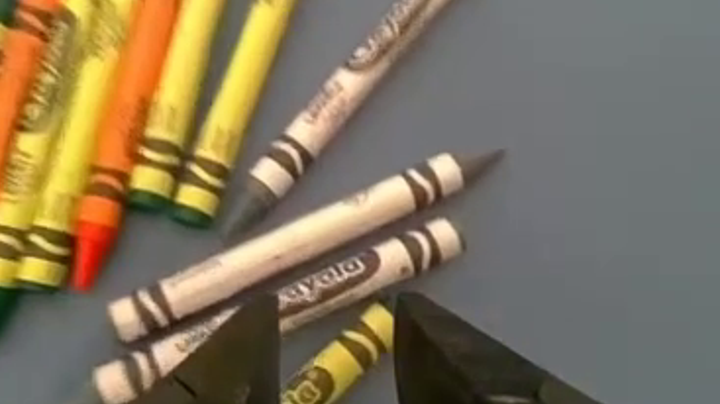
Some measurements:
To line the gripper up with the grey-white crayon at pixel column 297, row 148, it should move 8 mm left and 22 mm up.
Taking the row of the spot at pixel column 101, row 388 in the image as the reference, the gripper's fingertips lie above it.
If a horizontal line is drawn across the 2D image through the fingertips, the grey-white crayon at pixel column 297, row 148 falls above it.
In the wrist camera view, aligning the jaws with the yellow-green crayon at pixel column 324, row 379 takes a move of 3 mm left and 19 mm down.
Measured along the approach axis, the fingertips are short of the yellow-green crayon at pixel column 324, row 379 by 11 mm.
